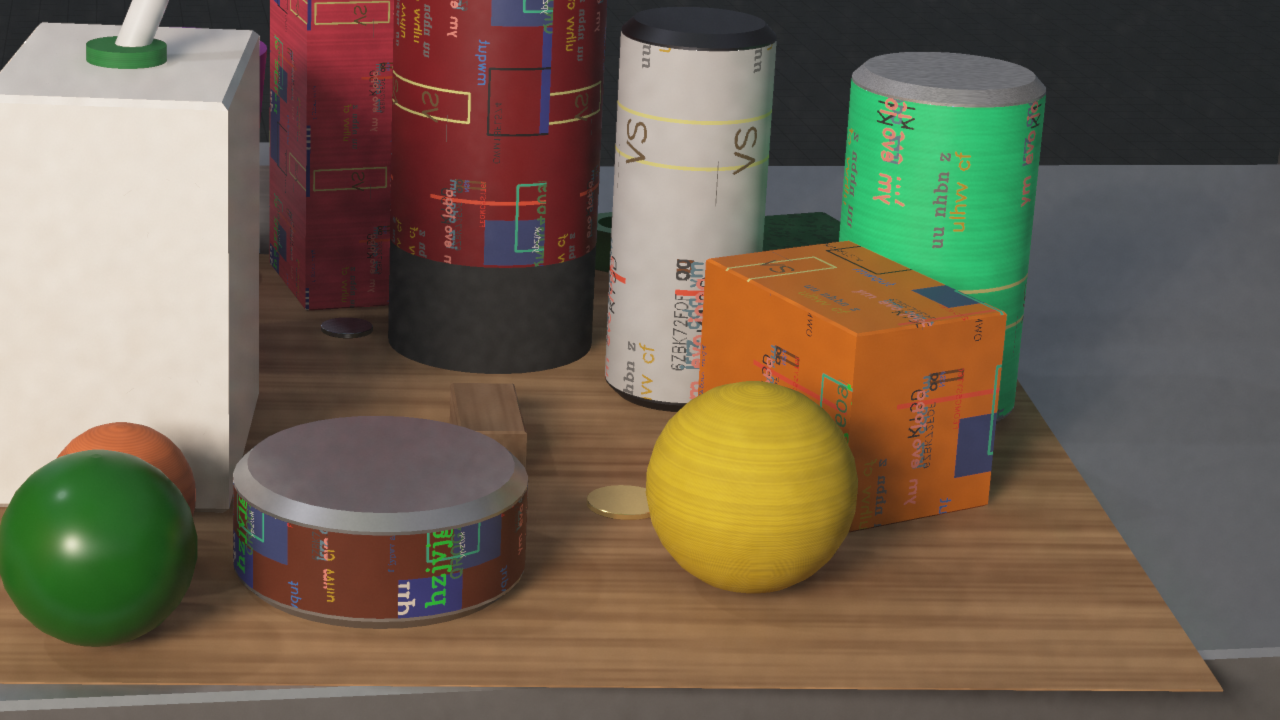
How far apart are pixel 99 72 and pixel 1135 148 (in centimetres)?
353.3

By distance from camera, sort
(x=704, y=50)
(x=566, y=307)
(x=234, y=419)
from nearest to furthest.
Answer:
1. (x=234, y=419)
2. (x=704, y=50)
3. (x=566, y=307)

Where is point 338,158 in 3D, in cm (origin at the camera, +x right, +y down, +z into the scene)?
(-11.3, -7.6, 97.1)

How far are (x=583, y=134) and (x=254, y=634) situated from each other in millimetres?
270

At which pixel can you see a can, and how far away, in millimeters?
[379,521], 709 millimeters

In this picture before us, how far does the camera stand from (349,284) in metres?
0.99

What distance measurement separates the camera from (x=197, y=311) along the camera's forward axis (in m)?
0.77

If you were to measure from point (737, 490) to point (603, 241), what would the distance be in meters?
0.34

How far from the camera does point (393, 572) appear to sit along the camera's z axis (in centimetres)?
71.2

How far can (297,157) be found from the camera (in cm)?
98.0

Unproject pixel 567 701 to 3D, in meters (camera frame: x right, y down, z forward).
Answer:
(-0.020, 0.093, 0.700)

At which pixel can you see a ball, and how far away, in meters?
[97,548], 0.673 meters

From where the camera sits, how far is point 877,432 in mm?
797

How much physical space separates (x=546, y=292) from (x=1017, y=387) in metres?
0.18

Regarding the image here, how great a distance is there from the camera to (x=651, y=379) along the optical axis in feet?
2.94

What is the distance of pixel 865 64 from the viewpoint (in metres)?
0.88

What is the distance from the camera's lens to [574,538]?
0.79 m

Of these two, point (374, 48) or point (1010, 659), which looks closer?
point (1010, 659)

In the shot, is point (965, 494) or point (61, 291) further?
point (965, 494)
